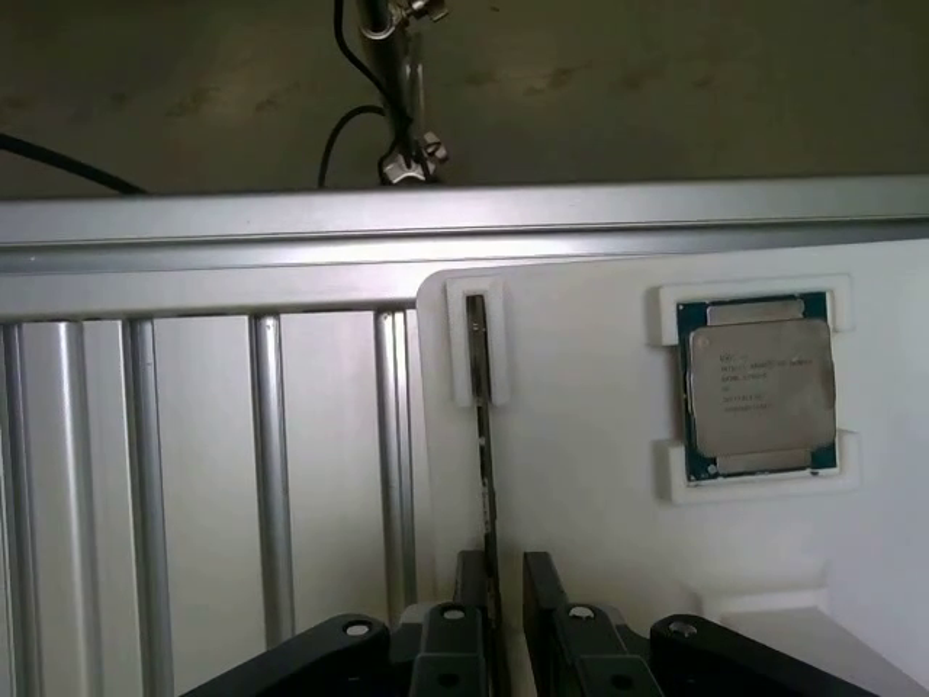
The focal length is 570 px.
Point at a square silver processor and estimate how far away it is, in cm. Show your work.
Location: (762, 376)
Edge pixels: (758, 322), (766, 469)
Apparent span = sqrt((766 - 758)^2 + (469 - 322)^2) = 147 px
True span ≈ 4.3 cm
Depth = focal length * true span / apparent span = 570 * 4.3 / 147 = 16.7 cm
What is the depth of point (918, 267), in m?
0.176
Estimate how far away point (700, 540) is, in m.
0.175
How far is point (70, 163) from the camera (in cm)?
32.3
